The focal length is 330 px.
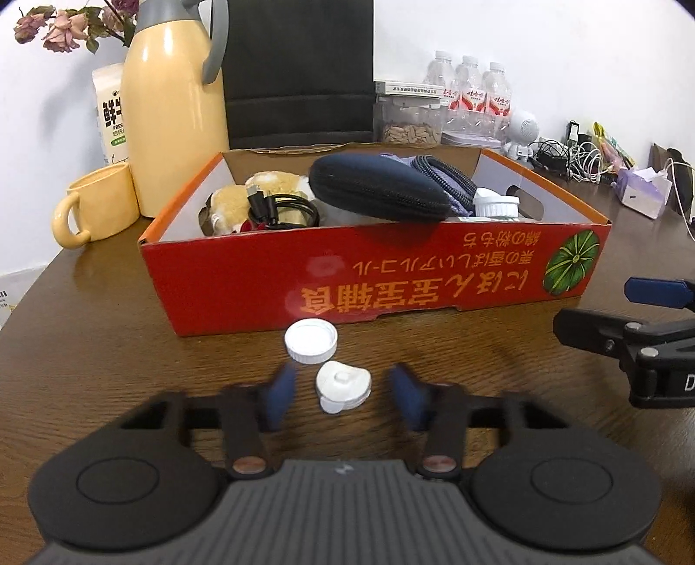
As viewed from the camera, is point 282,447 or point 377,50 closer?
point 282,447

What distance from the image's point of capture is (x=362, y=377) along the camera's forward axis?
0.16 m

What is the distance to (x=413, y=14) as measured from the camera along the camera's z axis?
45.0 cm

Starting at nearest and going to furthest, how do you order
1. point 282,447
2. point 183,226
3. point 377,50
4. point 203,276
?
point 282,447 < point 203,276 < point 183,226 < point 377,50

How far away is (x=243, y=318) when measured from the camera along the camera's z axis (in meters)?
0.19

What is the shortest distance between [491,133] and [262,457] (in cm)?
69.6

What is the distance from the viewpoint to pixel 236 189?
0.23 meters

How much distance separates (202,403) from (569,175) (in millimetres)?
811

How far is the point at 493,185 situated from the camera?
0.35m

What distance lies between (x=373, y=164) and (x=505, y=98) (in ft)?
1.96

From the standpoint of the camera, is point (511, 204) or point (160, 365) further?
point (511, 204)

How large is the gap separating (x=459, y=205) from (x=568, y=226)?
0.09 metres

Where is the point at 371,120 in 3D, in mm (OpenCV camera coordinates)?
(40, -272, 468)

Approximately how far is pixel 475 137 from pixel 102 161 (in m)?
0.74

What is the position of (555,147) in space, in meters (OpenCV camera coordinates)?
(0.482, -0.328, 0.579)

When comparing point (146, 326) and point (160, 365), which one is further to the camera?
point (146, 326)

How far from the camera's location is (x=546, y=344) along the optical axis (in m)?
0.19

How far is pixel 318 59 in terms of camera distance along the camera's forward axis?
402mm

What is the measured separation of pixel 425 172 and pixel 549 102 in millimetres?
641

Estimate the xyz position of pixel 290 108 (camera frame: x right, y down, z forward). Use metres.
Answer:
(-0.085, -0.282, 0.442)

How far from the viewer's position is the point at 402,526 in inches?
1.70

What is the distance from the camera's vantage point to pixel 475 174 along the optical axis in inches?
15.03

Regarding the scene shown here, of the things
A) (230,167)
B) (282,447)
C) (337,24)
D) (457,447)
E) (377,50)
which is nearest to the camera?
(457,447)
